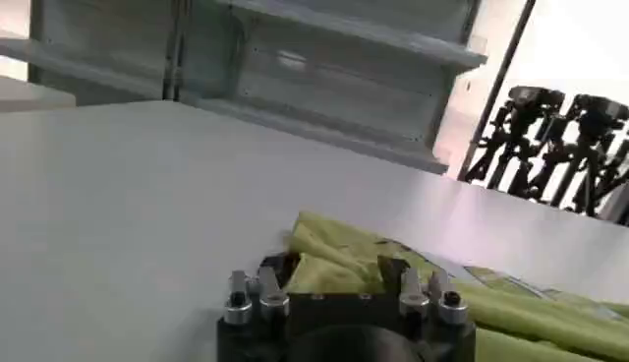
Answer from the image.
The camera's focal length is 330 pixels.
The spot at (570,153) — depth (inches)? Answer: The depth of the spot at (570,153) is 48.2 inches.
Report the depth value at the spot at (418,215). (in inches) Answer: The distance from the camera to the spot at (418,215) is 15.2 inches.
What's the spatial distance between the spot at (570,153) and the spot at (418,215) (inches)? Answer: Taking depth into account, the spot at (570,153) and the spot at (418,215) are 47.3 inches apart.
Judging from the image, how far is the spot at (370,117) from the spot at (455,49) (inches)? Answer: The distance from the spot at (370,117) to the spot at (455,49) is 19.1 inches.
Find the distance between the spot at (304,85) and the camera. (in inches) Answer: The distance from the camera to the spot at (304,85) is 55.4 inches.
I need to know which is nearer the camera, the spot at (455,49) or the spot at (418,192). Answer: From the camera's viewpoint, the closer of the spot at (455,49) and the spot at (418,192) is the spot at (418,192).
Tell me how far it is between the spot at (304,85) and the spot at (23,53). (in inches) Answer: The vector from the spot at (304,85) to the spot at (23,53) has a length of 40.1 inches.
